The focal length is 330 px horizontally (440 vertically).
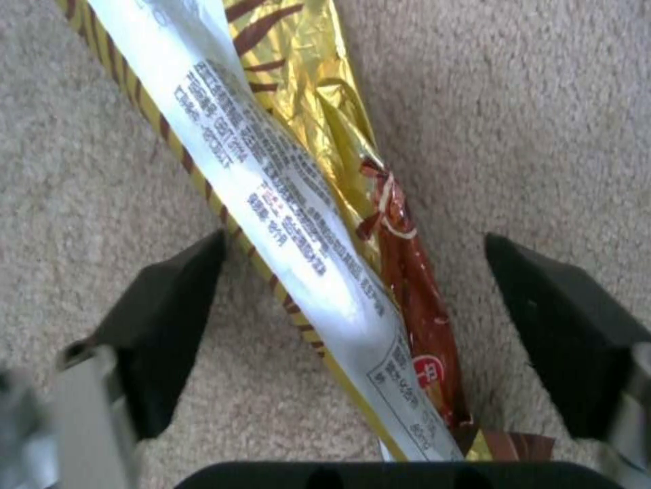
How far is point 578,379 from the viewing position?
8.3 cm

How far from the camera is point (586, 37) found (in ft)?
0.42

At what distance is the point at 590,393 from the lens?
0.08m

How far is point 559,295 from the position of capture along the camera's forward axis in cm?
8.8

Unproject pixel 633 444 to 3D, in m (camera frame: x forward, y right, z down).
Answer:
(0.071, 0.067, 0.033)

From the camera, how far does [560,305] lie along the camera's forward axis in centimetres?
8.8

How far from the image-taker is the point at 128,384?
7.4 centimetres

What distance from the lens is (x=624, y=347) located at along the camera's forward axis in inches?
2.87

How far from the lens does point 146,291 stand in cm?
8.8

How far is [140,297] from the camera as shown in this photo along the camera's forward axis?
86 millimetres
